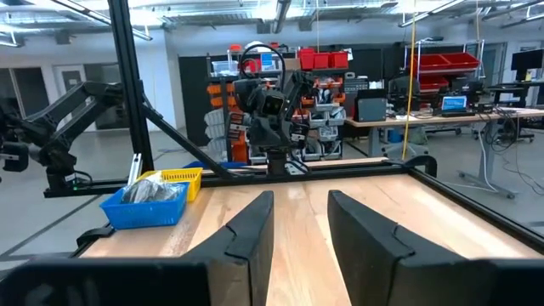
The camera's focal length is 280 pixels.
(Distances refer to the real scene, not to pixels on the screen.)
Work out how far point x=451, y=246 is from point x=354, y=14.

roughly 5.11 m

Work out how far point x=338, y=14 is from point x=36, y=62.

roughly 5.26 m

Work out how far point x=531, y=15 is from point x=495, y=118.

roughly 4.05 m

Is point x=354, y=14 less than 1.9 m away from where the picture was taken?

no

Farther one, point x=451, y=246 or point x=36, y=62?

point x=36, y=62

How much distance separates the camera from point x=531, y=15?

roughly 4.66 m

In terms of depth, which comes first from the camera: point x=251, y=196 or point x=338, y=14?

point x=251, y=196

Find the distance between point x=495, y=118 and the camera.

roughly 2.27 m

